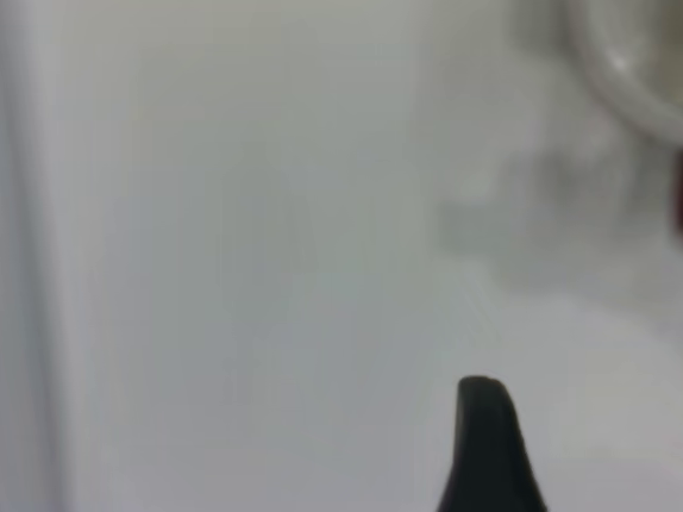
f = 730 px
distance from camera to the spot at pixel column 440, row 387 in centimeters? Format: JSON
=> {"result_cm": 34.7}
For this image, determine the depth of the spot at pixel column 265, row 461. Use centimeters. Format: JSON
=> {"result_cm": 39.9}
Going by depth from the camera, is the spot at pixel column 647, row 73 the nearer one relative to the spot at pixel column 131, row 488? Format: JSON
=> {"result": true}
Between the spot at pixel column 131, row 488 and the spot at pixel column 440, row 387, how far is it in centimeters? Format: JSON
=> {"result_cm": 21.2}
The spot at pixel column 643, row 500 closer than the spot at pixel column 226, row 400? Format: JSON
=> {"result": true}
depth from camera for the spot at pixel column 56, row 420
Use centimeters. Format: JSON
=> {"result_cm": 44.3}
